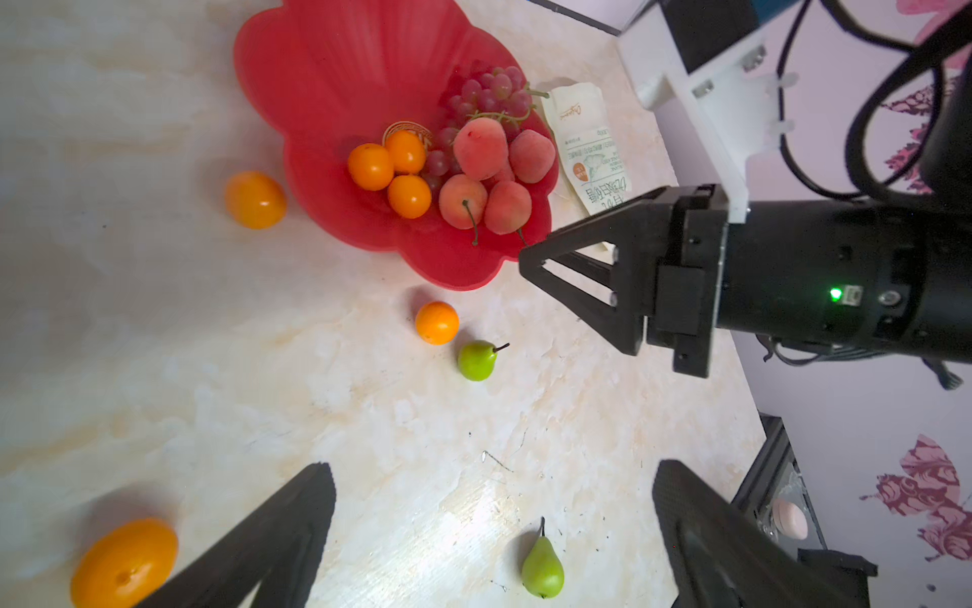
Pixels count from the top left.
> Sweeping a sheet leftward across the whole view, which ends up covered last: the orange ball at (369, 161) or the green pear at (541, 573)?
The orange ball
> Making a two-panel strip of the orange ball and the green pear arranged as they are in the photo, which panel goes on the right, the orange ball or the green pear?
The green pear
